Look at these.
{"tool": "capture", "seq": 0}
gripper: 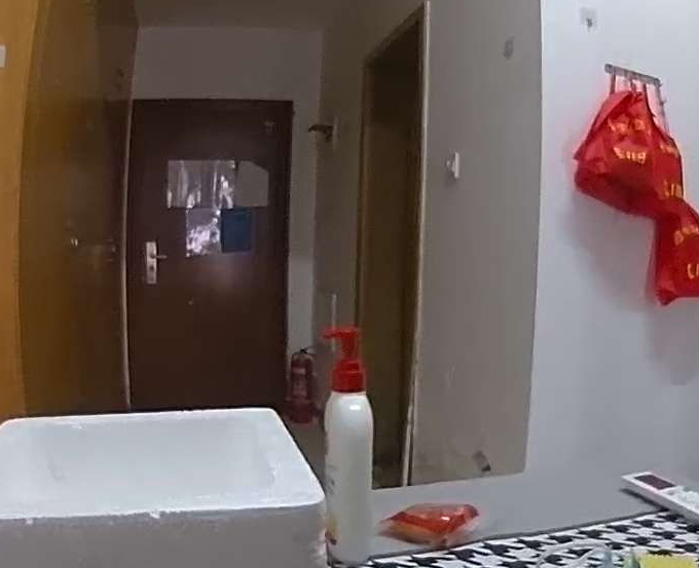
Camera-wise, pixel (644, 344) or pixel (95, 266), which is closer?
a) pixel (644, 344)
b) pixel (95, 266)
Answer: a)
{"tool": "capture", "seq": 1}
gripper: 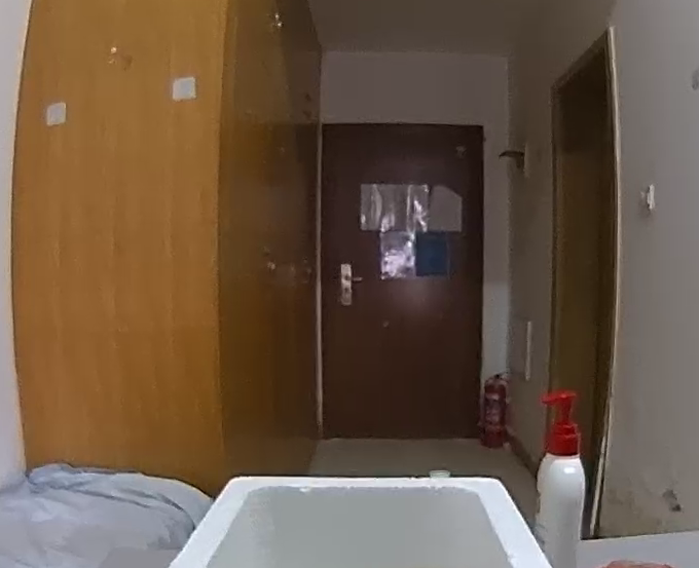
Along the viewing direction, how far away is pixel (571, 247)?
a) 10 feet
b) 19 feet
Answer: a)
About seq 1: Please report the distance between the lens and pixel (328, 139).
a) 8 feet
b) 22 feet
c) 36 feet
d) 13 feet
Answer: d)
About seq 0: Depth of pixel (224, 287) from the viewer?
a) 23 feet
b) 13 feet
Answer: b)
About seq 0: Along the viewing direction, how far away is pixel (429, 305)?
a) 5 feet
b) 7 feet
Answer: b)
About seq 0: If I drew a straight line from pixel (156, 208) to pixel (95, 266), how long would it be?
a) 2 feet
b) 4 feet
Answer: b)
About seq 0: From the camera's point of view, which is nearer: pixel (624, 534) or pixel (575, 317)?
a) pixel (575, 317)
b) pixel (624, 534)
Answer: b)
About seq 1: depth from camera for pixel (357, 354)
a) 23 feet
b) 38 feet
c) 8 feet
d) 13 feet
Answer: d)
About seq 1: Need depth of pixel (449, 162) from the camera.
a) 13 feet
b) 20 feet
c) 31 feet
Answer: a)
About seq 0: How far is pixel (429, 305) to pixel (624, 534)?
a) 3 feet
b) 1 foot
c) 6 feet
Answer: c)
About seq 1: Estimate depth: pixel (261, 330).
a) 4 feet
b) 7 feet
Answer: b)
